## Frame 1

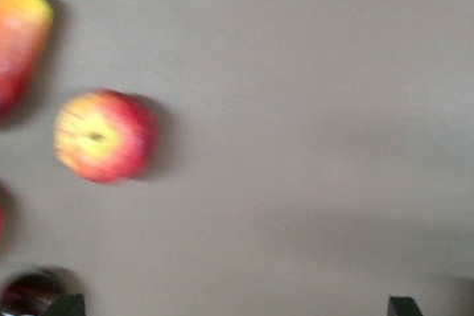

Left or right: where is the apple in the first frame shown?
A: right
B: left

B

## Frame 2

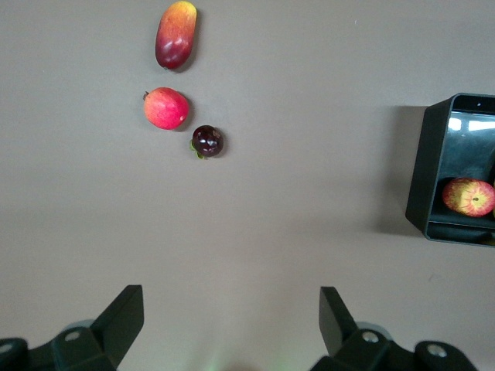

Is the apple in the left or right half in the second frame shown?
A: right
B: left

A

